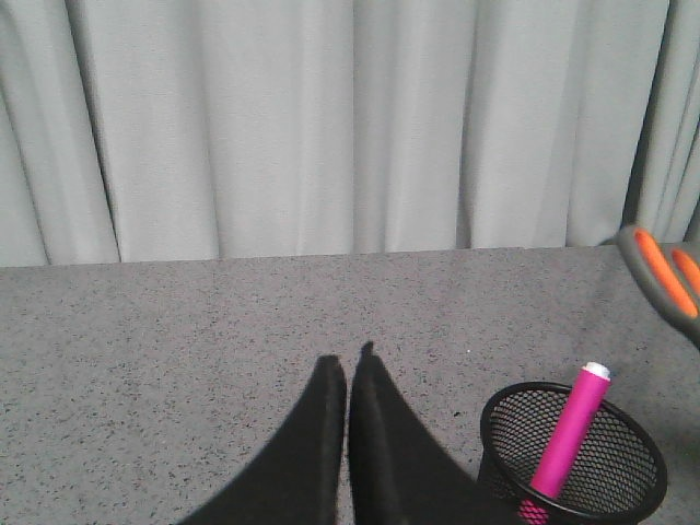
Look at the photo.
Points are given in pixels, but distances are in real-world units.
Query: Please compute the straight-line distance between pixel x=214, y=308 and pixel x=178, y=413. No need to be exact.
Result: 14cm.
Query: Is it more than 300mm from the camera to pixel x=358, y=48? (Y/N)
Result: Y.
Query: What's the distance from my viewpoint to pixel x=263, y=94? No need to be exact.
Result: 57cm.
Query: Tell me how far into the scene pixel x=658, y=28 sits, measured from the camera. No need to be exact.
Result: 64cm.
